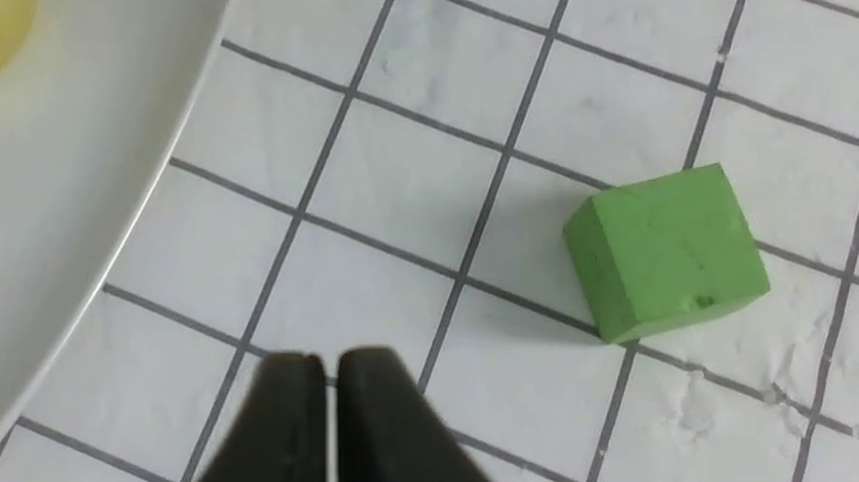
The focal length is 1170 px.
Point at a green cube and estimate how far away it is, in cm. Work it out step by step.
Pixel: (657, 235)
Opposite edges: (581, 282), (747, 223)
Size in pixels = sqrt((747 - 581)**2 + (282 - 223)**2) = 176 px
Physical size ~ 4.4 cm
Distance from the camera = focal length * physical size / size in pixels = 1170 * 4.4 / 176 = 29.2 cm
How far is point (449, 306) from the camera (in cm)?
32.0
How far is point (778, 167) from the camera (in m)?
0.334
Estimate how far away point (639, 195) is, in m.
0.294
